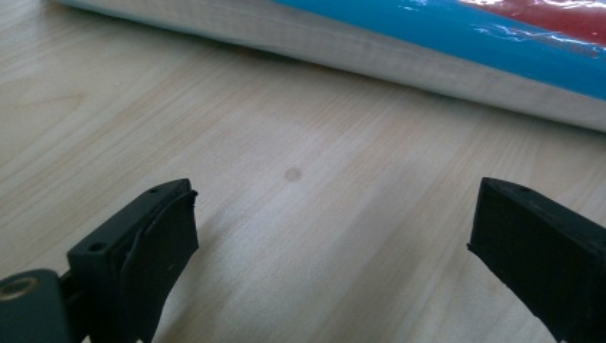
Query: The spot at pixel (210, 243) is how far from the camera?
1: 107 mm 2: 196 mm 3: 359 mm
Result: 1
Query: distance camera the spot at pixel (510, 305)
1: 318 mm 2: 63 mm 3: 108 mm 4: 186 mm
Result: 3
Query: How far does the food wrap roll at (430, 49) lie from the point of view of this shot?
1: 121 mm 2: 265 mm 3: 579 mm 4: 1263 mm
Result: 1
